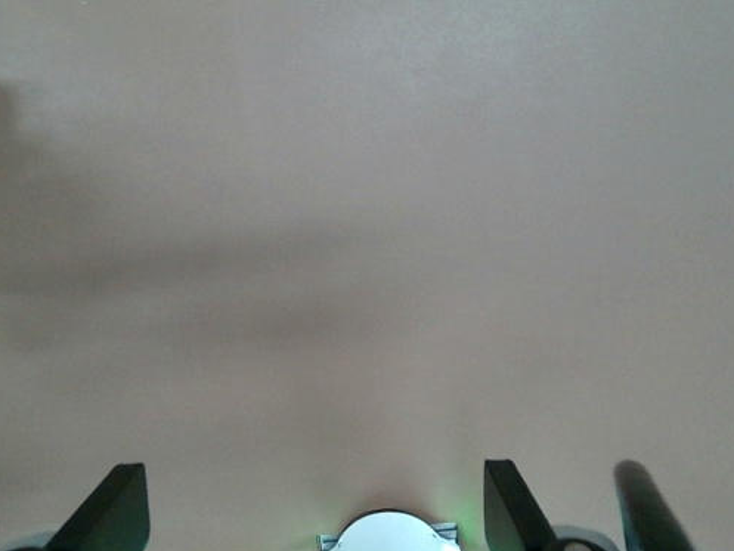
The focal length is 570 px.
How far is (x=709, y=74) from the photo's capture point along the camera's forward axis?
61.1 centimetres

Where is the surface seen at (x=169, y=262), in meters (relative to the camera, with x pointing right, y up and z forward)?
(-0.236, 0.016, 0.674)

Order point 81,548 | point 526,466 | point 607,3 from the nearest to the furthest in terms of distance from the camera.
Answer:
1. point 81,548
2. point 607,3
3. point 526,466

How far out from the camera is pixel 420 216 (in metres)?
0.656

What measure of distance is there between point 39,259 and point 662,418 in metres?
0.789

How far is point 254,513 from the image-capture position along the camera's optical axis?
766 mm

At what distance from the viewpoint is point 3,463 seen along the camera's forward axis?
2.466ft

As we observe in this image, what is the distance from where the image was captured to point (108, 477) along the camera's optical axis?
0.146 m

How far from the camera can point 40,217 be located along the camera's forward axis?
661mm

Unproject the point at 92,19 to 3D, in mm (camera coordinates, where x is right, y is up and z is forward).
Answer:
(-298, 277, 602)

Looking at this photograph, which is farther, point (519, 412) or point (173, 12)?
point (519, 412)

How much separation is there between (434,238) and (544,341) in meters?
0.185

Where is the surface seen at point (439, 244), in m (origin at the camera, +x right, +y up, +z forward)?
(0.083, 0.036, 0.664)

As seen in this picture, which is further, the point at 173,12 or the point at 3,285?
the point at 3,285

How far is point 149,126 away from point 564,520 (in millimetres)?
716

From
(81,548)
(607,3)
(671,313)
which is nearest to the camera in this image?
(81,548)

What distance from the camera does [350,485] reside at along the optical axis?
0.752 metres

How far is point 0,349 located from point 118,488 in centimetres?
70.3

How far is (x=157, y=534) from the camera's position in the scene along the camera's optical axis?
2.550ft

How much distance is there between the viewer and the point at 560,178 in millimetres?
642

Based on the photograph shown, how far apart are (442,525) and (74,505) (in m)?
0.497

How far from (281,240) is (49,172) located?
280mm
